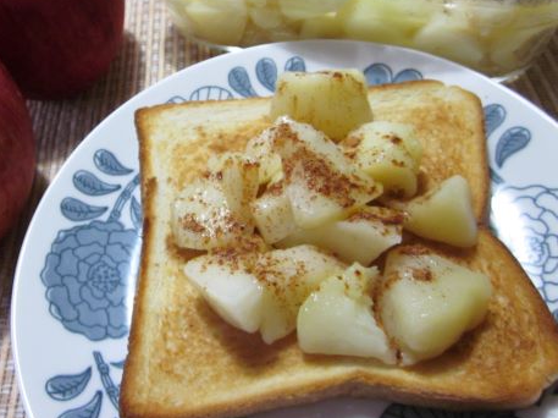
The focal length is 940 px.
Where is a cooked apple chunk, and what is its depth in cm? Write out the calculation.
Location: (355, 235)
Edges: (279, 245), (402, 227)
Span in pixels = sqrt((402 - 279)^2 + (245 - 227)^2) = 124 px
Real span: about 3.7 cm
Depth = focal length * real span / span in pixels = 940 * 3.7 / 124 = 28.0 cm
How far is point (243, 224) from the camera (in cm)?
29.0
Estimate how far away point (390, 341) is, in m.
0.27
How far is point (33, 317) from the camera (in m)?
0.29
